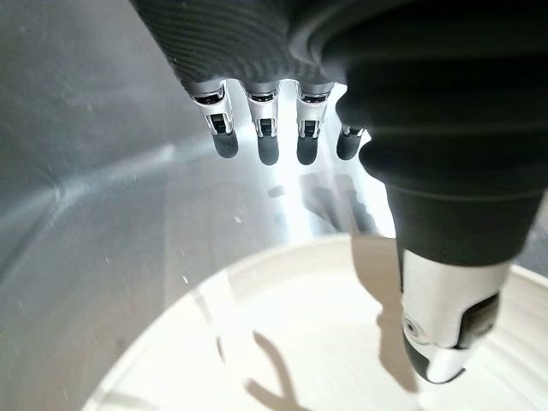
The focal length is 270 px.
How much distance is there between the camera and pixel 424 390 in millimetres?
113

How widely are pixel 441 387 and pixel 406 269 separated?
0.072 meters

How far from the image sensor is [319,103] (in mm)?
162

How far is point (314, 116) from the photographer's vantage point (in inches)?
7.07

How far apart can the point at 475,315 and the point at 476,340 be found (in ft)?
0.043

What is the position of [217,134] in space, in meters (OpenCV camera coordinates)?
(-0.043, -0.058, 0.182)

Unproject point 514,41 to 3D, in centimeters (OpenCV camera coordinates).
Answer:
(3.5, -2.7, 4.0)

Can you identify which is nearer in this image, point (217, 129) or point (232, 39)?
point (232, 39)

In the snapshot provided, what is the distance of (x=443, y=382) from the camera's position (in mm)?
102

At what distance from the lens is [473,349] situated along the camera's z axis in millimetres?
80

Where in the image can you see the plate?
(325,343)

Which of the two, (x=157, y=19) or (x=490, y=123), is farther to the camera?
(x=157, y=19)

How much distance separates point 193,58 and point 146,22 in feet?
0.045

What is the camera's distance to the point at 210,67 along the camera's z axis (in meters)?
0.083

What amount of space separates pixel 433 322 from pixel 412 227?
0.028m

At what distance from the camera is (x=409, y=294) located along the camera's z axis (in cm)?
7.2

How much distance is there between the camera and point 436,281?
0.206ft

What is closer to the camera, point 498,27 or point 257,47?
point 498,27
